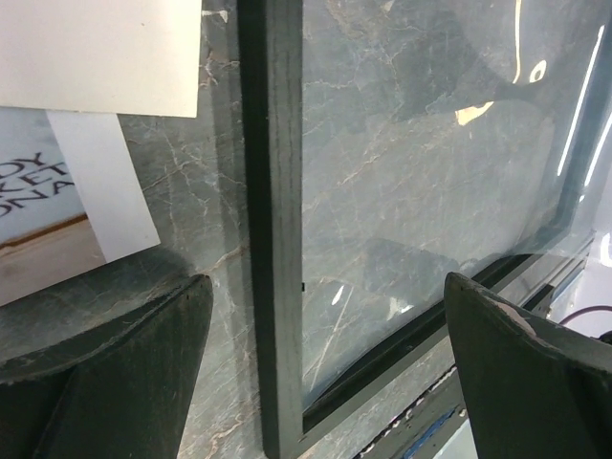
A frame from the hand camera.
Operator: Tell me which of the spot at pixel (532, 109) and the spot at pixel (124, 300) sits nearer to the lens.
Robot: The spot at pixel (124, 300) is in front.
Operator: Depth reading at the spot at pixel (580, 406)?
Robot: Maybe 65 millimeters.
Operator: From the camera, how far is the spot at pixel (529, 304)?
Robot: I'd estimate 504 millimeters.
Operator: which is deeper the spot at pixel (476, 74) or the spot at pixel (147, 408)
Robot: The spot at pixel (476, 74) sits farther back.
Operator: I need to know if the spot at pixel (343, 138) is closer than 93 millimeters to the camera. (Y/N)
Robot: N
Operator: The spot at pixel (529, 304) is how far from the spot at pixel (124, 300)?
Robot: About 504 millimeters.
